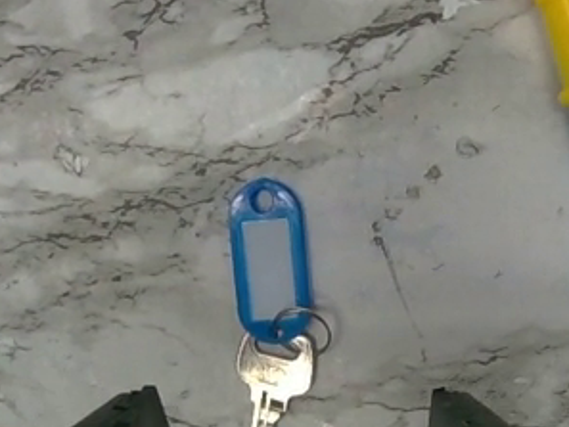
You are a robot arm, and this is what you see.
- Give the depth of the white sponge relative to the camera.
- can't see any white sponge
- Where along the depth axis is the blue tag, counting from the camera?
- approx. 22.5 centimetres
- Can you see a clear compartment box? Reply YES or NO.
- NO
